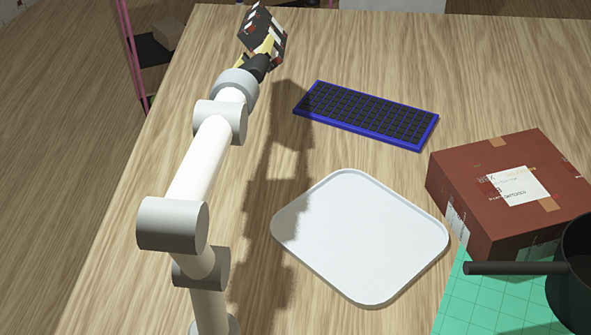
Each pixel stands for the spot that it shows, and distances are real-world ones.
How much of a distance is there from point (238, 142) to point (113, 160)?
1819 mm

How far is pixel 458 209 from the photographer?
1164mm

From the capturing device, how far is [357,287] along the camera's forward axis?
1.116 metres

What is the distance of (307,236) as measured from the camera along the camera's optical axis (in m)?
1.200

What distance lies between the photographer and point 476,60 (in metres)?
1.612

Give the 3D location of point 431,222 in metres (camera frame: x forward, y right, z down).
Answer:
(1.221, 0.257, 0.104)

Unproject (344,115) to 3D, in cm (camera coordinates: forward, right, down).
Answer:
(143.4, 10.9, -11.5)

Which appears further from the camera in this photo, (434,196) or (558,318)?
(434,196)

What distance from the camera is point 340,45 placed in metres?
1.667

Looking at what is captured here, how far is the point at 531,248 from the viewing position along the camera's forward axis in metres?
1.121

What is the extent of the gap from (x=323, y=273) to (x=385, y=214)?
18.4 centimetres

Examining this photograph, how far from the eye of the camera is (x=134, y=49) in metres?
2.464

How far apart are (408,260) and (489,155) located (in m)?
0.257

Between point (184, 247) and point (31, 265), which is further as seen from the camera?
point (31, 265)

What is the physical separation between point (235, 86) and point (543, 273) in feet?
1.818

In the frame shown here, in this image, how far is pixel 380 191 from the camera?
1.282 m

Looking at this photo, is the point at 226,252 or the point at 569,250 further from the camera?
the point at 569,250

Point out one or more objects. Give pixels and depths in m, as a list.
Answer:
- tray (359, 237): 1.197 m
- keyboard (367, 115): 1.433 m
- box (507, 195): 1.143 m
